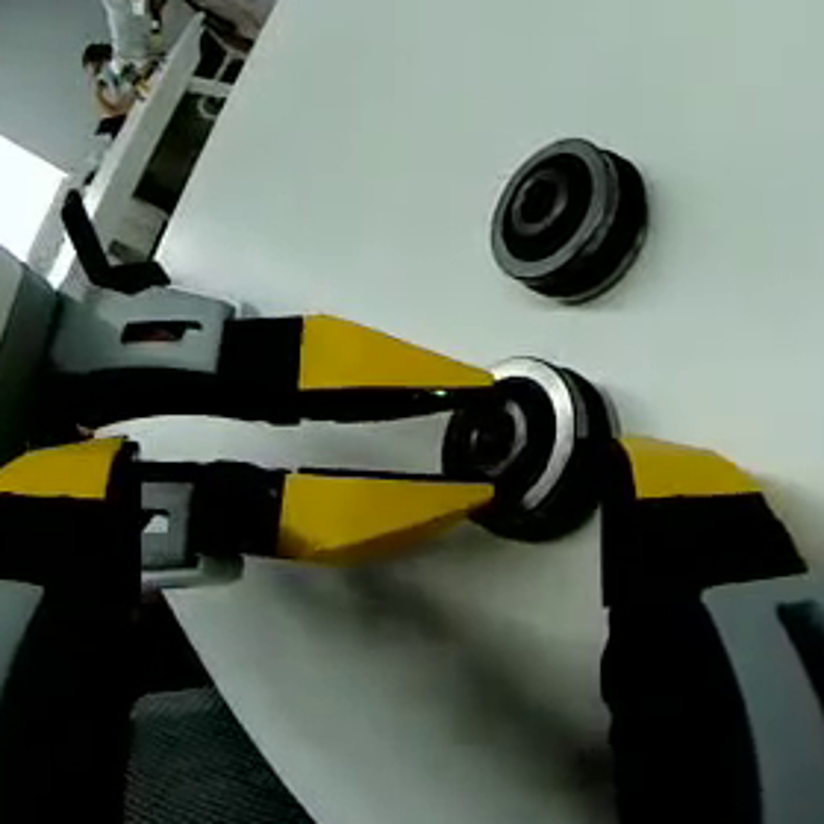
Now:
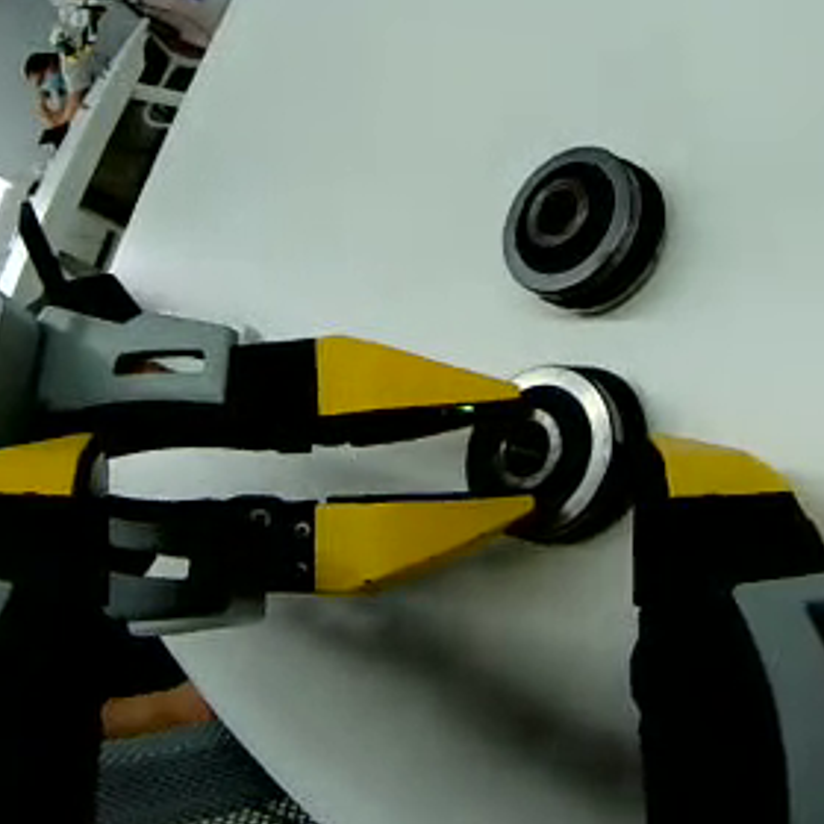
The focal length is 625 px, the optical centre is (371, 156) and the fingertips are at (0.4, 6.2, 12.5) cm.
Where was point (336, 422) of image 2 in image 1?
[316, 396]
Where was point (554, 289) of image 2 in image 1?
[533, 276]
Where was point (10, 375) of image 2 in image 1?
[26, 338]
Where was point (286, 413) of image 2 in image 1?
[271, 385]
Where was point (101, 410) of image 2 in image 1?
[106, 375]
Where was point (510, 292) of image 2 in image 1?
[493, 278]
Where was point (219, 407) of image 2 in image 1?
[210, 376]
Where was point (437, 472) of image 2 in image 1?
[412, 452]
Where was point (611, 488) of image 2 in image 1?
[573, 484]
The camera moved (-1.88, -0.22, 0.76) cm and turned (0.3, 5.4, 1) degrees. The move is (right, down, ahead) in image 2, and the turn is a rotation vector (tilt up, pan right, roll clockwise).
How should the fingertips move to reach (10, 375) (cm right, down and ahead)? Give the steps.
Same point in image 1: (26, 338)
Lens distortion: large, but it has little effect on this depth
Corrected for the turn = (26, 338) rotated by (-0.3, -5.4, -1) degrees = (-52, 359)
Parallax in x = -52 − 10 = -62 px
Pixels from centre = -52 − 371 = -423 px
Depth = (focal length × move right − pixels from centre × move ahead) ÷ parallax = (625 × (-1.88) − (-423) × 0.76) ÷ (-62) = (-1175 − (-321.48)) ÷ (-62) = -853.52 ÷ (-62) = 13.8 cm
Right of the camera ≈ -9.5 cm
Down from the camera ≈ 5.8 cm
From the fingertips = (right, down, depth) − fingertips = (-9.5, 5.8, 13.8) − (0.4, 6.2, 12.5) = (-9.9, -0.4, 1.3) cm
Between the fingers? no
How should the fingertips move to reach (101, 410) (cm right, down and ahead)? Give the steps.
Same point in image 1: (106, 375)
Lens distortion: large, but it has little effect on this depth
Corrected for the turn = (106, 375) rotated by (-0.3, -5.4, -1) degrees = (37, 394)
Parallax in x = 37 − 101 = -64 px
Pixels from centre = 37 − 371 = -334 px
Depth = (focal length × move right − pixels from centre × move ahead) ÷ parallax = (625 × (-1.88) − (-334) × 0.76) ÷ (-64) = (-1175 − (-253.84)) ÷ (-64) = -921.16 ÷ (-64) = 14.4 cm
Right of the camera ≈ -7.2 cm
Down from the camera ≈ 6.8 cm
From the fingertips = (right, down, depth) − fingertips = (-7.2, 6.8, 14.4) − (0.4, 6.2, 12.5) = (-7.6, 0.6, 1.9) cm
Between the fingers? no
